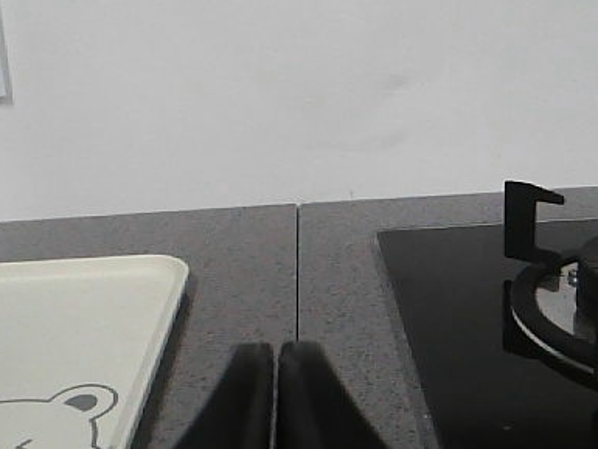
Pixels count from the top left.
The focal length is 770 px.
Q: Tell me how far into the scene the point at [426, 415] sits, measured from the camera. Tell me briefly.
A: The estimated depth of the point at [426, 415] from the camera is 0.357 metres.
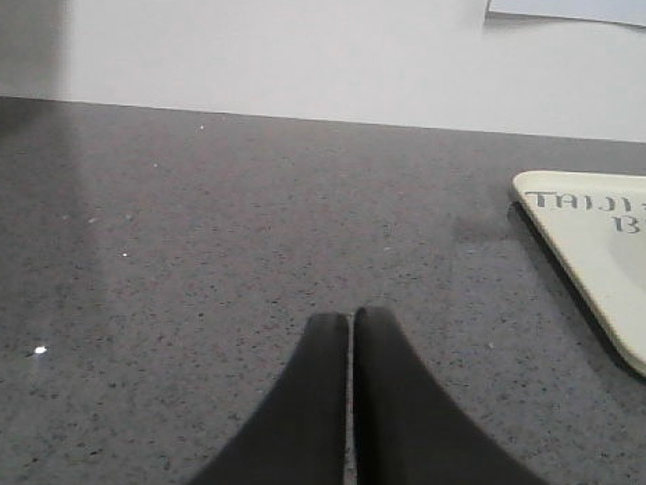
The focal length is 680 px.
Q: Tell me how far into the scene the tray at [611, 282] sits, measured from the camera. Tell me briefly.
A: The estimated depth of the tray at [611, 282] from the camera is 0.399 metres.
